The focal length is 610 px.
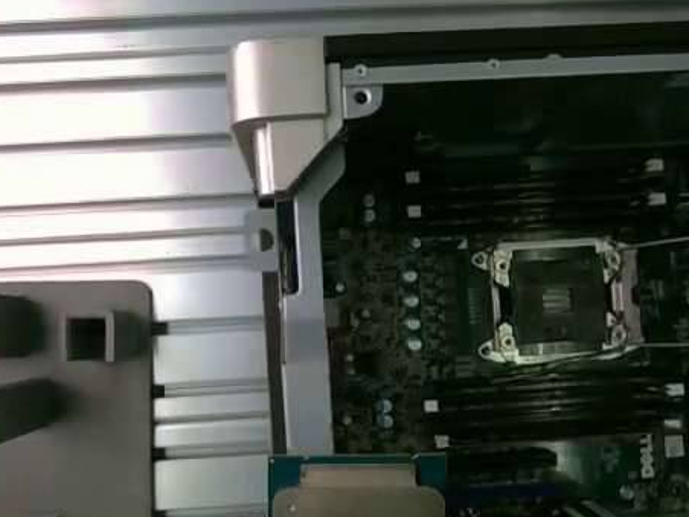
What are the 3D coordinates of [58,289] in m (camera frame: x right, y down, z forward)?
(-0.180, 0.019, 0.373)

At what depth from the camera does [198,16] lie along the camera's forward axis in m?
0.401

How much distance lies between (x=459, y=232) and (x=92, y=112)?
24.6 centimetres

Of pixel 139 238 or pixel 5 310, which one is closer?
pixel 5 310

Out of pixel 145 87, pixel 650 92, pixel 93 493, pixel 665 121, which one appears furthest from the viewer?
pixel 145 87

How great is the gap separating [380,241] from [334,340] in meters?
0.067

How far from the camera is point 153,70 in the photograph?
396 millimetres

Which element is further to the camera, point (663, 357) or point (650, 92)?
point (663, 357)

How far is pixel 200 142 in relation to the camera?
15.46 inches

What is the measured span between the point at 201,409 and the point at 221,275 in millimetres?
86

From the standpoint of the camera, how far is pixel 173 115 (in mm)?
393

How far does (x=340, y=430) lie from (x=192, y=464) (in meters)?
0.098

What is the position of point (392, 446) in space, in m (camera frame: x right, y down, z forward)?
(0.029, 0.114, 0.360)

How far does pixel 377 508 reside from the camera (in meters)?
0.144

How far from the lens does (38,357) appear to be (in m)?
0.366

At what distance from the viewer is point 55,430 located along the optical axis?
0.362 metres

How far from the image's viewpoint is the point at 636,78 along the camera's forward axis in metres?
0.245

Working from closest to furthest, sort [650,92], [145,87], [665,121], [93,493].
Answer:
[650,92], [665,121], [93,493], [145,87]

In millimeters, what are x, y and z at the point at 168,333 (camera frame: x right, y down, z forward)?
(-112, 48, 379)

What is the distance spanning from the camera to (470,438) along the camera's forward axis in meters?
0.362

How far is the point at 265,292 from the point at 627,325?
8.70 inches

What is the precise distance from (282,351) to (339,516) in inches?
3.37
